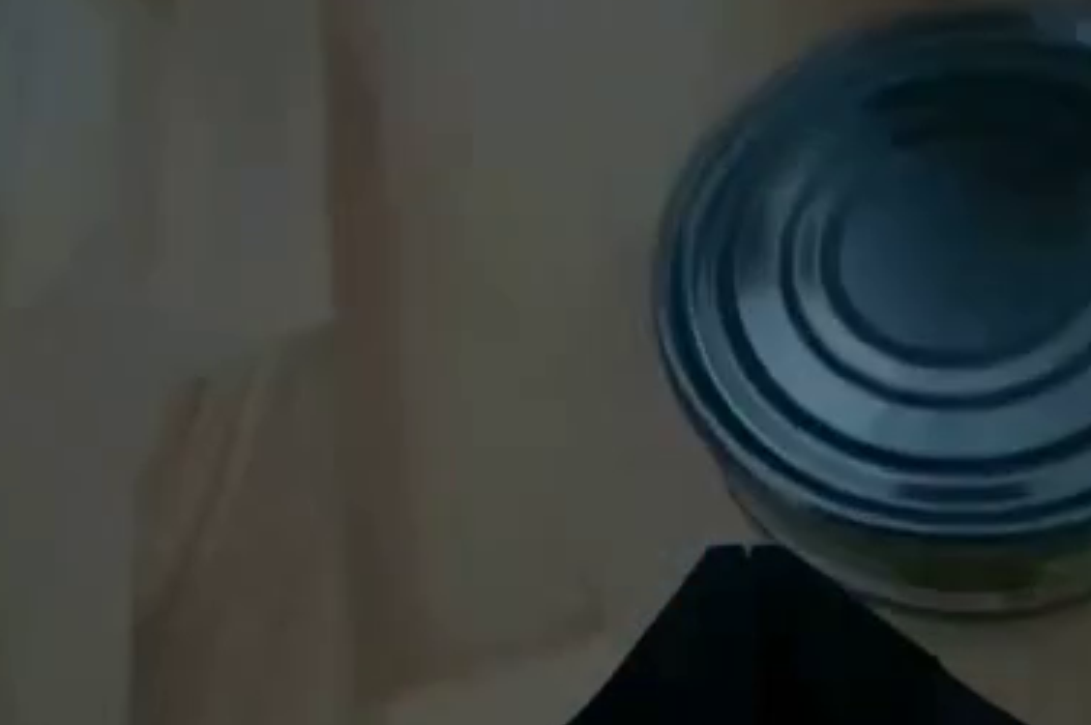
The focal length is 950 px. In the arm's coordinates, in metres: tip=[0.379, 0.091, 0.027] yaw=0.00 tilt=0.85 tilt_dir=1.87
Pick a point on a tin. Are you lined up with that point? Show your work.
Tin: at (990, 282)
Spot straight below the gripper: (812, 636)
Error right in the image ≈ 0.031 m
Error up in the image ≈ 0.036 m
Image right, in the arm's axes = (cos(yaw), sin(yaw)) = (cos(0.00), sin(0.00)) = (1.000, 0.000)
Image up, in the arm's axes = (-sin(yaw), cos(yaw)) = (0.000, 1.000)
Move = error right · image right + error up · image up = 0.031 · (1.000, 0.000) + 0.036 · (0.000, 1.000) = (0.031, 0.036) m
Goal = tip + move = (0.379, 0.091) + (0.031, 0.036) = (0.410, 0.127) m
Length of the move = √(0.031² + 0.036²) = 0.048 m
Lined up (within 0.02 m)? 0.048 ≥ 0.02, so no
